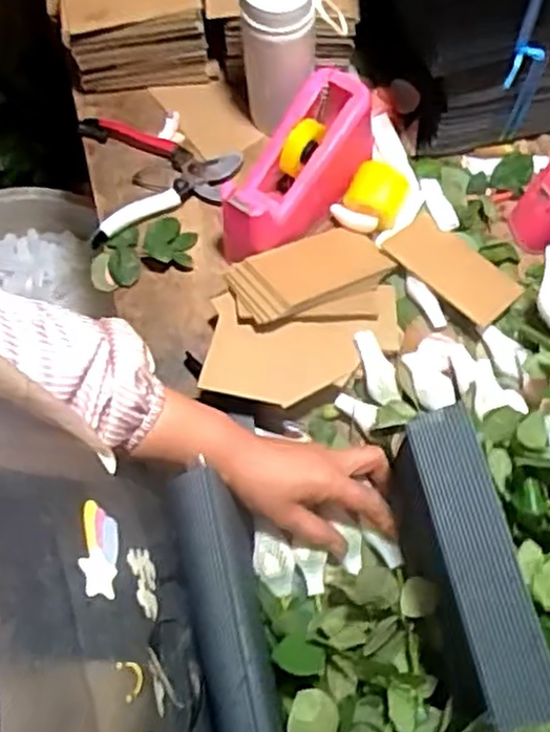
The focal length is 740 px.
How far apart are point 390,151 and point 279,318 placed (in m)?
0.243

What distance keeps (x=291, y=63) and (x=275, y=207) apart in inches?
6.45

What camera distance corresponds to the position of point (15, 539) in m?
0.313

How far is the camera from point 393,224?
776 mm

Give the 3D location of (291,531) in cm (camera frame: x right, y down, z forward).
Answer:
(1.4, 13.8, 61.6)

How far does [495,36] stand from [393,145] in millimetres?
173

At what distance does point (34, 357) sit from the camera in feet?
1.633

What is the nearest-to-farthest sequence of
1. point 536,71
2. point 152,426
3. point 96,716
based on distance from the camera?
point 96,716 < point 152,426 < point 536,71

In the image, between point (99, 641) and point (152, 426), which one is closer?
point (99, 641)

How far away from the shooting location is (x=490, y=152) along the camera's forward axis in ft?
2.703

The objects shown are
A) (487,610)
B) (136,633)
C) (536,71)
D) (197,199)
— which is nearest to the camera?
(136,633)

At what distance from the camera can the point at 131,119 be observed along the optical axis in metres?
0.883

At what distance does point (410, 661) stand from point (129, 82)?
2.282 ft

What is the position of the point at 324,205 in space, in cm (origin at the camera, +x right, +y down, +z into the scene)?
(5.4, -17.3, 78.7)

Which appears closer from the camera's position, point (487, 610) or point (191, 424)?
point (487, 610)

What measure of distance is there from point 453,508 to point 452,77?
0.432m

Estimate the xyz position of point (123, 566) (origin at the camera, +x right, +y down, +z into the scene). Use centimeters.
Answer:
(-7.4, 9.9, 36.8)

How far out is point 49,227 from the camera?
1450mm

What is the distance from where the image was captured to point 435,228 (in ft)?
2.559

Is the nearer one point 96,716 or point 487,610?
point 96,716

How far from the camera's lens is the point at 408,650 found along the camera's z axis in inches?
23.58

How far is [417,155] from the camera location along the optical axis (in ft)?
2.659

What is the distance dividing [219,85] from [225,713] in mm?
691
